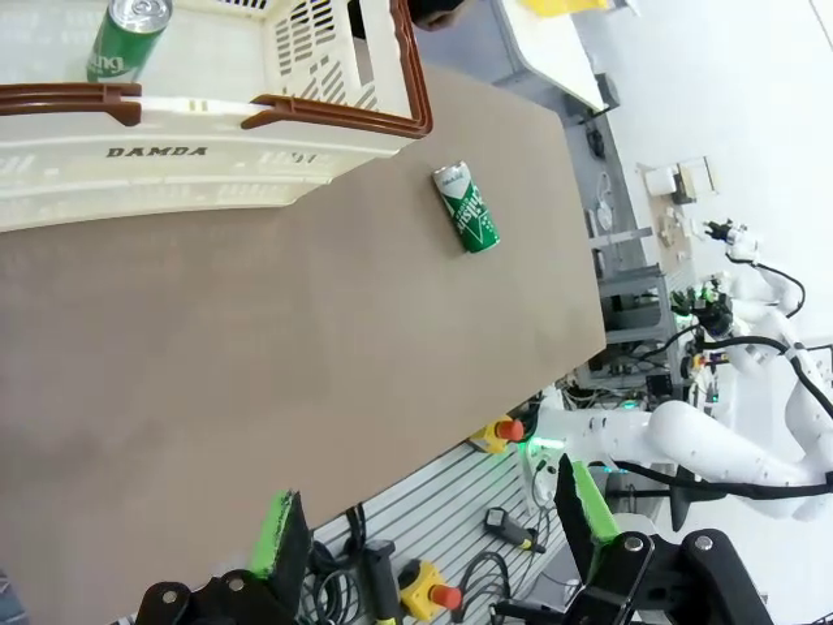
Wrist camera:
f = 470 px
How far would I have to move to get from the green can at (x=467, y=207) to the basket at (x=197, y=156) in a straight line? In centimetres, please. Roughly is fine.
49
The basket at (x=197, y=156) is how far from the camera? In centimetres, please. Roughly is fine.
29
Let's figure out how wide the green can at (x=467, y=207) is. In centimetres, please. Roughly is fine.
6
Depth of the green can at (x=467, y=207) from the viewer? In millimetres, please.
716
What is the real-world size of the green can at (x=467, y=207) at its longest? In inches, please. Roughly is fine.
6
